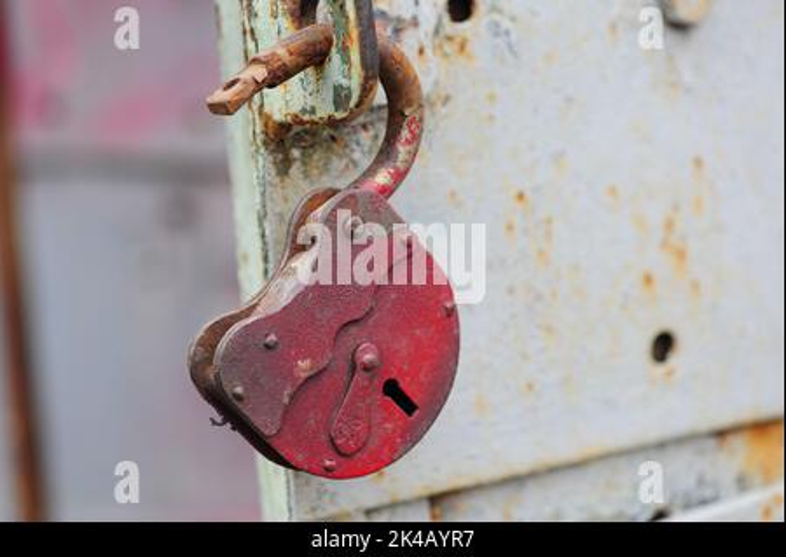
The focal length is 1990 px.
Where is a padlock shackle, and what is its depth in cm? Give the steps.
Location: (397, 123)
Edges: (388, 196), (402, 53)
Size in the image = sqrt((402 - 388)^2 + (196 - 53)^2) = 144 px
Real size ≈ 3.8 cm
Depth = focal length * real size / size in the image = 1990 * 3.8 / 144 = 52.5 cm
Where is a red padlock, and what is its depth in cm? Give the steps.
Location: (336, 327)
Edges: (297, 467), (406, 58)
Size in the image = sqrt((406 - 297)^2 + (467 - 58)^2) = 423 px
Real size ≈ 10.8 cm
Depth = focal length * real size / size in the image = 1990 * 10.8 / 423 = 50.8 cm
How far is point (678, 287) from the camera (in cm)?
63.7
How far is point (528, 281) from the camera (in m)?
0.601
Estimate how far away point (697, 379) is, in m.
0.646
